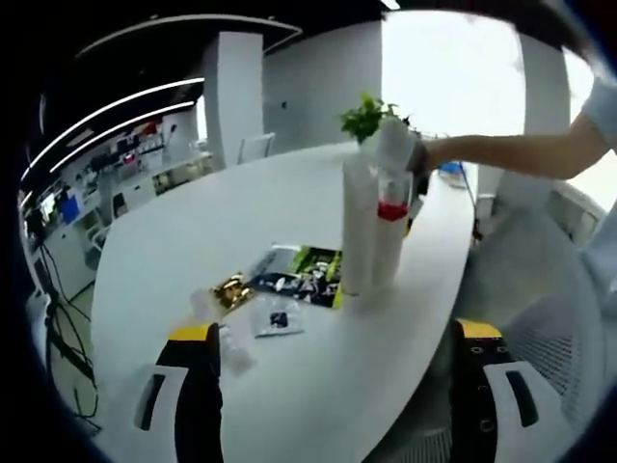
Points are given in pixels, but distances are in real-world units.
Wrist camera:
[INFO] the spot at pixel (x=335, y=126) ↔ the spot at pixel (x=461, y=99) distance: 165.8 cm
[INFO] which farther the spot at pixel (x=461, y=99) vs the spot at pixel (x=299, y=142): the spot at pixel (x=299, y=142)
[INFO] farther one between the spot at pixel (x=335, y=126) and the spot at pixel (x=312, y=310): the spot at pixel (x=335, y=126)
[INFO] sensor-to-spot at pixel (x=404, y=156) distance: 24.4 cm
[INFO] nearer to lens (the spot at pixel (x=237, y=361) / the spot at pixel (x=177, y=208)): the spot at pixel (x=237, y=361)
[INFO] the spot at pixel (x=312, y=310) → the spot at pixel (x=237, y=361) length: 11.9 cm
